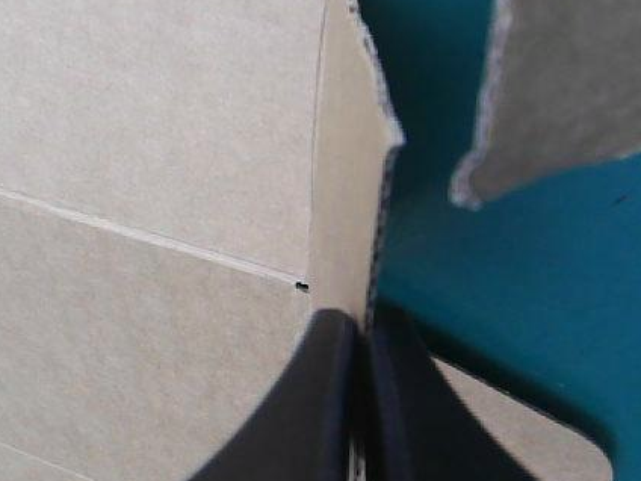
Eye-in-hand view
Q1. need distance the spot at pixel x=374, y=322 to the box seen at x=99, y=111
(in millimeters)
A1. Roughly 136mm in a straight line.

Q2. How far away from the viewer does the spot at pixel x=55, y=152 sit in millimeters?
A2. Looks like 234mm.

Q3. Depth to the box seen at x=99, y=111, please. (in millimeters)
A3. It's 217mm away.

